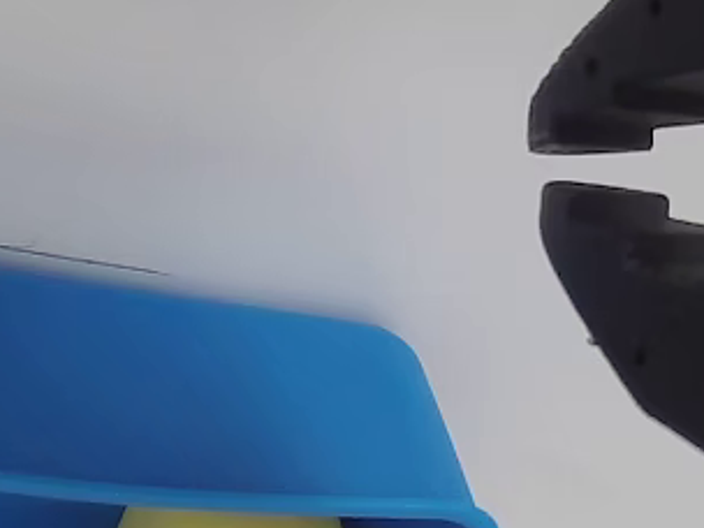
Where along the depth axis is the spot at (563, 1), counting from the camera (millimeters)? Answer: Approx. 239 mm
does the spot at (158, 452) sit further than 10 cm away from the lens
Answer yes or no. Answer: Yes
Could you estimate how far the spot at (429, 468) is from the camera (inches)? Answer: Approx. 9.3 in
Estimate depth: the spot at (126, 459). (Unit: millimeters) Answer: Approx. 199 mm
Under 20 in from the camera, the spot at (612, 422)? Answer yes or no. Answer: Yes
